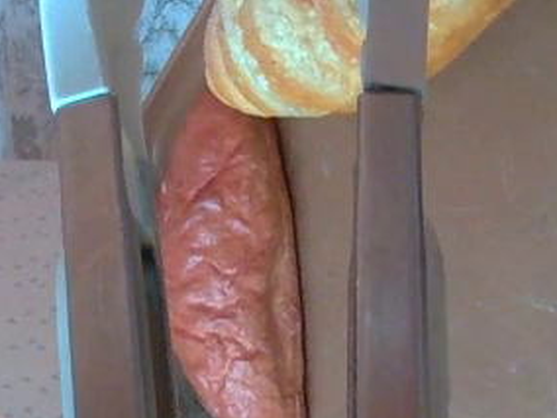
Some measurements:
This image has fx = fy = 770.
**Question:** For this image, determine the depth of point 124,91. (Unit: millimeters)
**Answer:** 82 mm

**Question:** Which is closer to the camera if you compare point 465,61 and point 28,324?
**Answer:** point 465,61

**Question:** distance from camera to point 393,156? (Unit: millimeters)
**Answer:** 80 mm

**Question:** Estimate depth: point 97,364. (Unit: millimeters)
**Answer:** 73 mm

